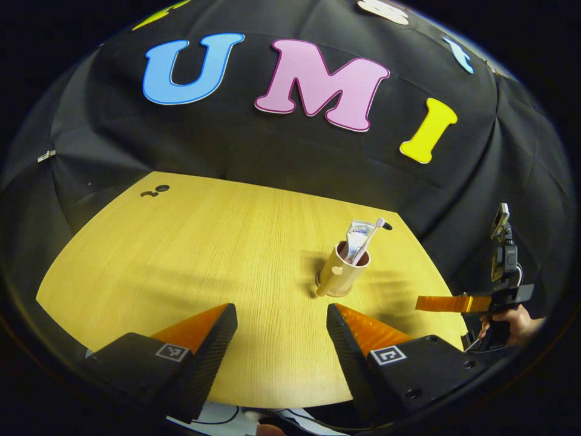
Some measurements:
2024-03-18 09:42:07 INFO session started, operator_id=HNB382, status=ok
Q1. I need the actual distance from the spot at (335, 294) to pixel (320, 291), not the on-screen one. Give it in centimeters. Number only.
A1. 5.1

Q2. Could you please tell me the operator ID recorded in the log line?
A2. HNB382

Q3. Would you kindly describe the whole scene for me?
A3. A wide fisheye view shows a light wooden table with a cup on it that holds a toothbrush and a tube. Behind it hangs a dark cloth with large colourful letters, including a blue U, a pink M and a yellow I. Black gripper jaws with orange fingers reach in from the bottom, and a hand holds another device at the right.

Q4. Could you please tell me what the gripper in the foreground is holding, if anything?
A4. Nothing; it's empty.

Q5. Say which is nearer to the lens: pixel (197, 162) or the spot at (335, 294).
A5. spot at (335, 294)

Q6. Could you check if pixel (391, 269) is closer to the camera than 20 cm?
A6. No

